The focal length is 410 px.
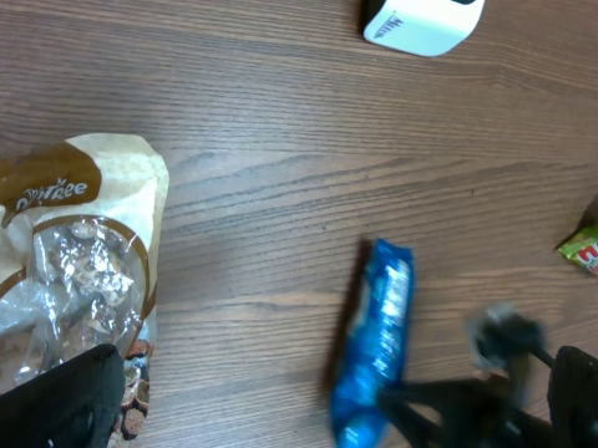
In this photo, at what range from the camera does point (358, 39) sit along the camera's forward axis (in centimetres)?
36.2

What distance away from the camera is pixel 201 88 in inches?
12.69

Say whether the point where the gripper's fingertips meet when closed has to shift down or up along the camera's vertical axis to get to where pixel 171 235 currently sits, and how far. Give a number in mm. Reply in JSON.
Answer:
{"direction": "up", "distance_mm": 25}

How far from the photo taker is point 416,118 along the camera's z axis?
386 mm

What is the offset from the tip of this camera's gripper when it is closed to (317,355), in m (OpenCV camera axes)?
(0.011, 0.085, 0.272)

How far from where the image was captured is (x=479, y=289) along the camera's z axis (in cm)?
42.3

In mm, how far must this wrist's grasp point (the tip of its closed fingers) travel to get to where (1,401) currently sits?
61

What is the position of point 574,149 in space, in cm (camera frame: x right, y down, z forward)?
(33.2, -8.9, 45.9)

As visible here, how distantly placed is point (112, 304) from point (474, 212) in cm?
34.3

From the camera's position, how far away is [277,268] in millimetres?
350

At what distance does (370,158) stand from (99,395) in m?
0.320

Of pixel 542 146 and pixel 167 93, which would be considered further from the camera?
pixel 542 146

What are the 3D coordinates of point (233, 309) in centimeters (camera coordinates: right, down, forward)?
(-5.3, 7.1, 34.0)

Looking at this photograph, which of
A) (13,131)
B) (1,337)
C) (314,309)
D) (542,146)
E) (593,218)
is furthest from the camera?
(593,218)

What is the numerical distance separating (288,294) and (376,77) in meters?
0.213

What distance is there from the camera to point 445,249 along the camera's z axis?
0.405 m

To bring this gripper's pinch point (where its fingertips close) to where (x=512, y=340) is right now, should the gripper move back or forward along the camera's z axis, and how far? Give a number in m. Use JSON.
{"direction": "forward", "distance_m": 0.161}

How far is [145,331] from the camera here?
27.8cm

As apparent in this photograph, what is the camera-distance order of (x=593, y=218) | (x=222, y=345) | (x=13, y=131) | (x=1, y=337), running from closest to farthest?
(x=1, y=337) < (x=13, y=131) < (x=222, y=345) < (x=593, y=218)

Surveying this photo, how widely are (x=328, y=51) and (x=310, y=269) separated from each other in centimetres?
19.2

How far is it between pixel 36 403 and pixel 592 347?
605 mm

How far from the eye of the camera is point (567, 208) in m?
0.460

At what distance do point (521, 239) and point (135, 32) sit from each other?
0.425 meters

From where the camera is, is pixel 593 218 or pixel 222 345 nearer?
pixel 222 345

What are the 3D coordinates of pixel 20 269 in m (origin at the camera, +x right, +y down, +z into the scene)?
(-0.166, 0.027, 0.254)

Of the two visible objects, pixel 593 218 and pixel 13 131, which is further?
pixel 593 218

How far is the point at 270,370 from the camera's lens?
35.4 centimetres
